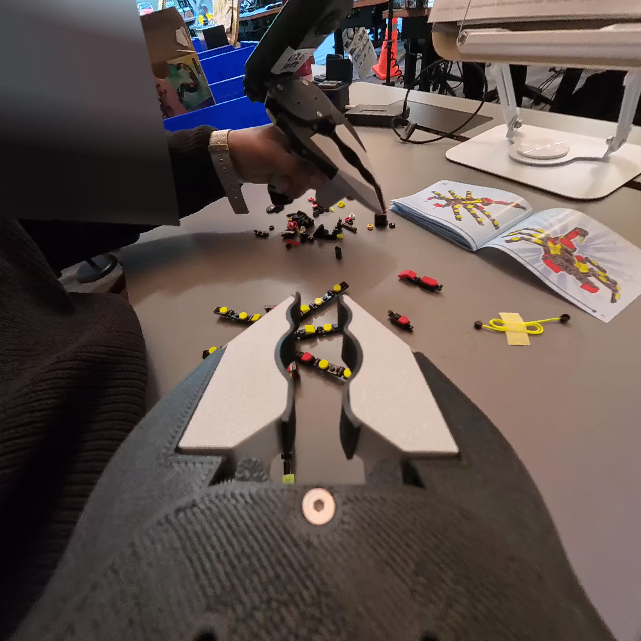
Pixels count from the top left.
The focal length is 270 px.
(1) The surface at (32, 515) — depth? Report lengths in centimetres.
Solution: 14.6 cm
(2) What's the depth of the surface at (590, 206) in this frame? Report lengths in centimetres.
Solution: 31.3 cm
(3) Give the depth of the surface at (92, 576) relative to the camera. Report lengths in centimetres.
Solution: 4.5 cm
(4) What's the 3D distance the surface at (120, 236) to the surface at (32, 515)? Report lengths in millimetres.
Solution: 337 mm
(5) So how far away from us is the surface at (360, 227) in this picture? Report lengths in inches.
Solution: 14.0 in
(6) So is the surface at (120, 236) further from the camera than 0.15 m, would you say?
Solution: yes
